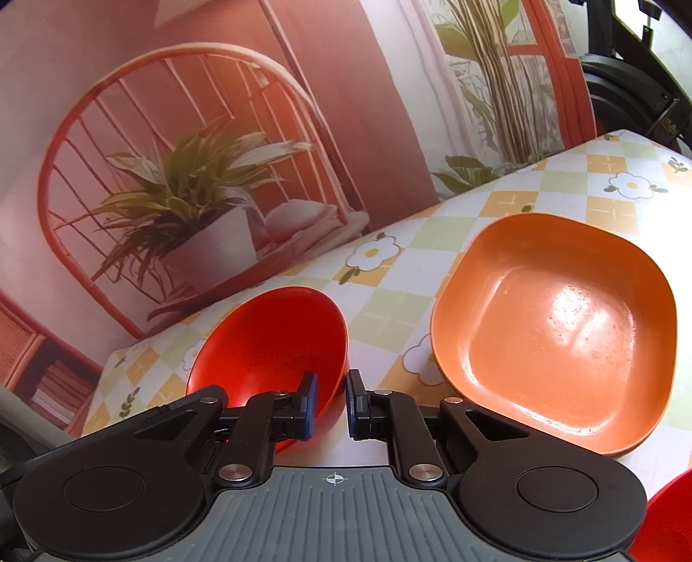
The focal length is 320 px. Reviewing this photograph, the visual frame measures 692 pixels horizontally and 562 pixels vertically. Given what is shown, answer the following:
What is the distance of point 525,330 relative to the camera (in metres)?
0.170

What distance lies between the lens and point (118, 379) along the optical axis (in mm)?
388

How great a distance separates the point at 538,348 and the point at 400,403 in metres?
0.121

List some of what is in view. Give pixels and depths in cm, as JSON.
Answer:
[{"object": "orange plate", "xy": [558, 328], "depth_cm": 16.2}]

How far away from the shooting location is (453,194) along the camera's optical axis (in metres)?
0.466

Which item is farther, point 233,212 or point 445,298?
point 233,212

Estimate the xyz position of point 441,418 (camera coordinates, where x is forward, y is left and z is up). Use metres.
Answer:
(0.087, -0.032, -0.034)

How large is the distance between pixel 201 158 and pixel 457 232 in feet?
1.028

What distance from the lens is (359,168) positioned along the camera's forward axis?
42.7cm

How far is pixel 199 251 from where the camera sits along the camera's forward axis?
1.424 feet

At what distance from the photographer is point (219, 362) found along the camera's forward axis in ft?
0.655

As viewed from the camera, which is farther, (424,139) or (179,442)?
(424,139)

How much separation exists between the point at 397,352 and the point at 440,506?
0.619 feet

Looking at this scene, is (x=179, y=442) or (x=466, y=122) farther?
(x=466, y=122)

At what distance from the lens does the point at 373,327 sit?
26.0cm

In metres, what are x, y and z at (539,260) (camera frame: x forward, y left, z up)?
(0.186, -0.141, 0.028)

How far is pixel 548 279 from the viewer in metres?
0.181

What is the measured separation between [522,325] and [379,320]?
0.118 meters
